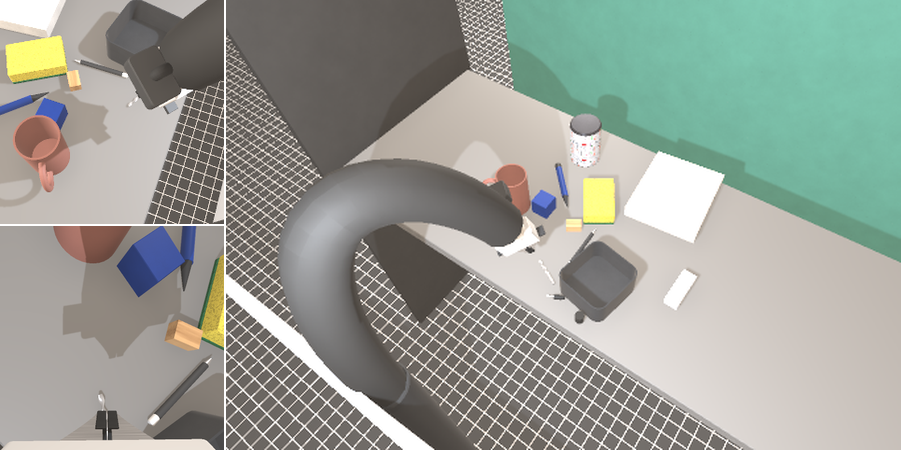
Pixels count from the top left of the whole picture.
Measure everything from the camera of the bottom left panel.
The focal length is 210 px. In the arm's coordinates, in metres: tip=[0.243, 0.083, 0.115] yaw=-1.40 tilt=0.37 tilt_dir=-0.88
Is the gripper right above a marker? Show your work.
Marker: at (188, 237)
Where the gripper would land: (84, 405)
Error right in the image ≈ 0.117 m
Error up in the image ≈ 0.182 m
Image right, in the arm's axes = (cos(yaw), sin(yaw)) = (cos(-1.40), sin(-1.40)) = (0.170, -0.985)
Image up, in the arm's axes = (-sin(yaw), cos(yaw)) = (0.985, 0.170)
Move = error right × image right + error up × image up = 0.117 × (0.170, -0.985) + 0.182 × (0.985, 0.170) = (0.199, -0.084) m
New position = tip + move = (0.243, 0.083) + (0.199, -0.084) = (0.442, -0.001) m
Distance to move = √(0.199² + (-0.084)²) = 0.216 m
Lined up (within 0.02 m)? 0.216 ≥ 0.02, so no
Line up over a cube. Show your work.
Cube: at (150, 261)
Where the gripper would land: (84, 405)
Error right in the image ≈ 0.052 m
Error up in the image ≈ 0.130 m
Image right, in the arm's axes = (cos(yaw), sin(yaw)) = (cos(-1.40), sin(-1.40)) = (0.170, -0.985)
Image up, in the arm's axes = (-sin(yaw), cos(yaw)) = (0.985, 0.170)
Move = error right × image right + error up × image up = 0.052 × (0.170, -0.985) + 0.130 × (0.985, 0.170) = (0.137, -0.029) m
New position = tip + move = (0.243, 0.083) + (0.137, -0.029) = (0.380, 0.054) m
Distance to move = √(0.137² + (-0.029)²) = 0.140 m
Lined up to begin with (within 0.02 m)? 0.140 ≥ 0.02, so no
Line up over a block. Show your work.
Block: at (183, 335)
Where the gripper would land: (84, 405)
Error right in the image ≈ 0.104 m
Error up in the image ≈ 0.070 m
Image right, in the arm's axes = (cos(yaw), sin(yaw)) = (cos(-1.40), sin(-1.40)) = (0.170, -0.985)
Image up, in the arm's axes = (-sin(yaw), cos(yaw)) = (0.985, 0.170)
Move = error right × image right + error up × image up = 0.104 × (0.170, -0.985) + 0.070 × (0.985, 0.170) = (0.087, -0.091) m
New position = tip + move = (0.243, 0.083) + (0.087, -0.091) = (0.330, -0.008) m
Distance to move = √(0.087² + (-0.091)²) = 0.126 m
Lined up to begin with (within 0.02 m)? 0.126 ≥ 0.02, so no
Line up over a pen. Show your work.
Pen: at (178, 392)
Where the gripper would land: (84, 405)
Error right in the image ≈ 0.102 m
Error up in the image ≈ 0.010 m
Image right, in the arm's axes = (cos(yaw), sin(yaw)) = (cos(-1.40), sin(-1.40)) = (0.170, -0.985)
Image up, in the arm's axes = (-sin(yaw), cos(yaw)) = (0.985, 0.170)
Move = error right × image right + error up × image up = 0.102 × (0.170, -0.985) + 0.010 × (0.985, 0.170) = (0.027, -0.099) m
New position = tip + move = (0.243, 0.083) + (0.027, -0.099) = (0.270, -0.016) m
Distance to move = √(0.027² + (-0.099)²) = 0.103 m
Lined up to begin with (within 0.02 m)? 0.103 ≥ 0.02, so no
